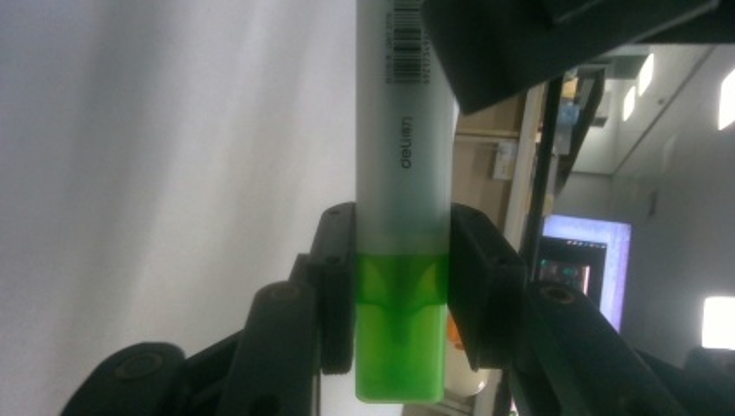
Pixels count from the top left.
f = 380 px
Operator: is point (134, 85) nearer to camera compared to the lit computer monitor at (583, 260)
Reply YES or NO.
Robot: YES
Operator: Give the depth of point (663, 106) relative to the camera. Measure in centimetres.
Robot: 317.0 centimetres
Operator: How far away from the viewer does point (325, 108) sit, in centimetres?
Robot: 20.8 centimetres
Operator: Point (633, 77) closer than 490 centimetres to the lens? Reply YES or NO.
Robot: YES
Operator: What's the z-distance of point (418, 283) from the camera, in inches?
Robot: 3.1 inches
